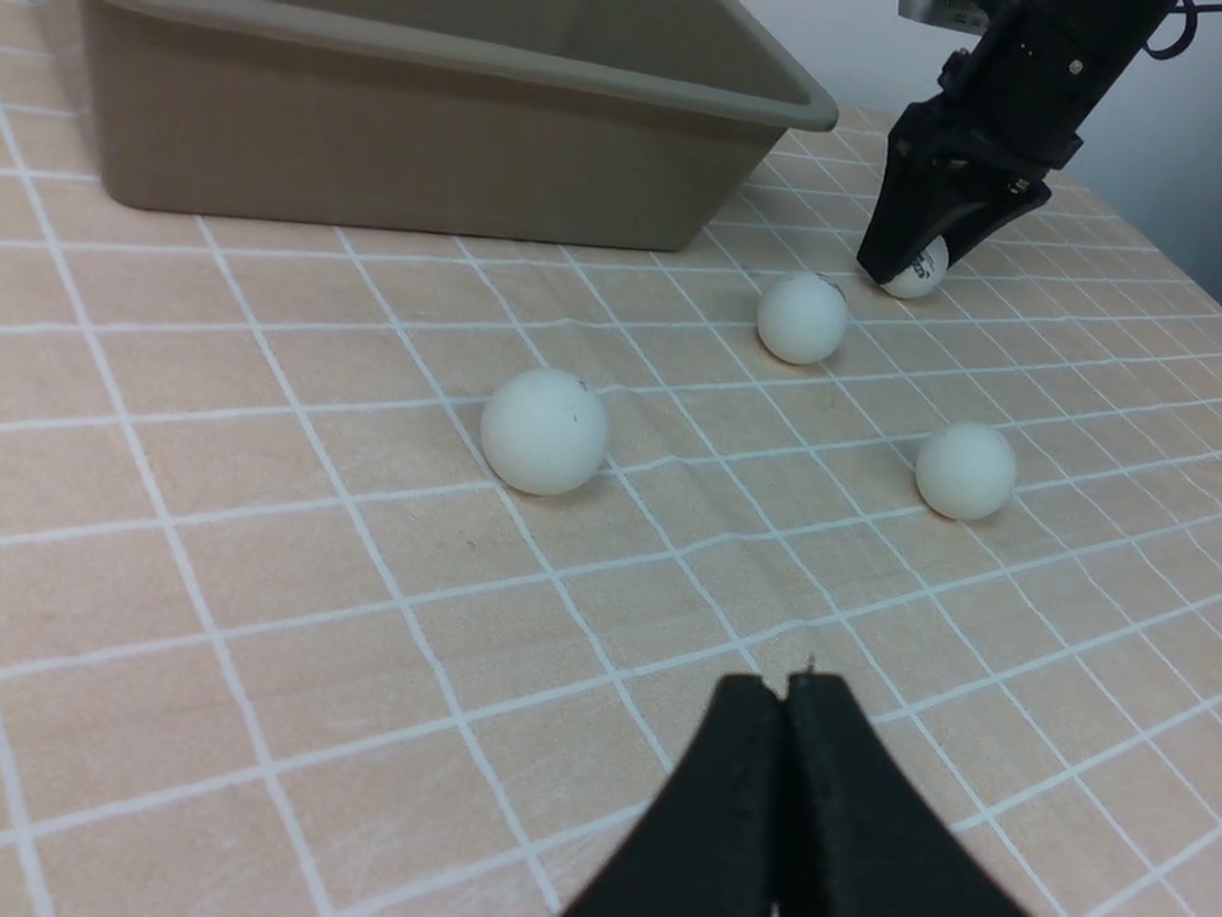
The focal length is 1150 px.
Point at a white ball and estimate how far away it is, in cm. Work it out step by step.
Location: (544, 422)
Endpoints: (480, 432), (607, 432)
Size in the image = 607 - 480 = 127 px
Actual size ≈ 3.8 cm
Distance = focal length × actual size / size in the image = 1150 × 3.8 / 127 = 34.4 cm
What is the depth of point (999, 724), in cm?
38.0
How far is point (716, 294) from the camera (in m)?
0.51
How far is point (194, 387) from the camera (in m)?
0.33
